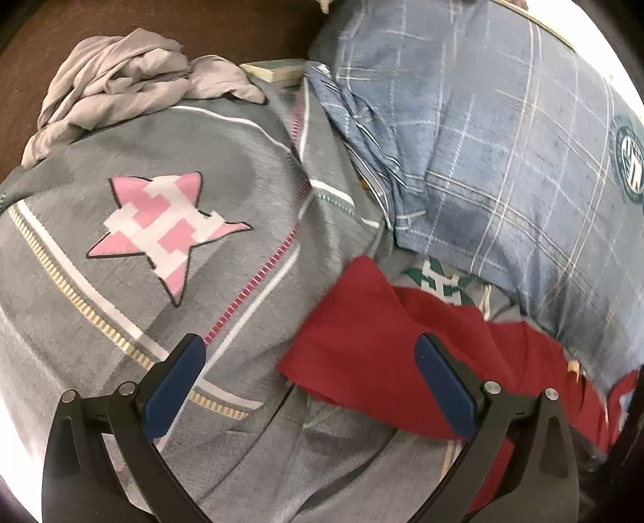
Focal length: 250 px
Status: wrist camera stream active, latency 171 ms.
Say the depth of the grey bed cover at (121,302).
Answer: 10.8 cm
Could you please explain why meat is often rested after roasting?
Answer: Resting helps the meat hold on to its juices when it is sliced.
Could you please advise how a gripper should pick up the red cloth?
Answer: Pinch a raised fold and lift gently.
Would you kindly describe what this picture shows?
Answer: A gripper's two dark jaws reach over rumpled fabrics, including a grey cover with a pink star, a blue plaid cloth, a red cloth and a beige one.
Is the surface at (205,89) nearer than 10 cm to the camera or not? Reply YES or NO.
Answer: NO
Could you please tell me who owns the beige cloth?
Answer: Sorry, the photo can't tell us that.
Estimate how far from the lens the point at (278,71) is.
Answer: 25.5 cm
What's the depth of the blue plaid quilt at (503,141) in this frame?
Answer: 21.4 cm
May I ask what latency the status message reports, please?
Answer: The reported latency is 171 ms.
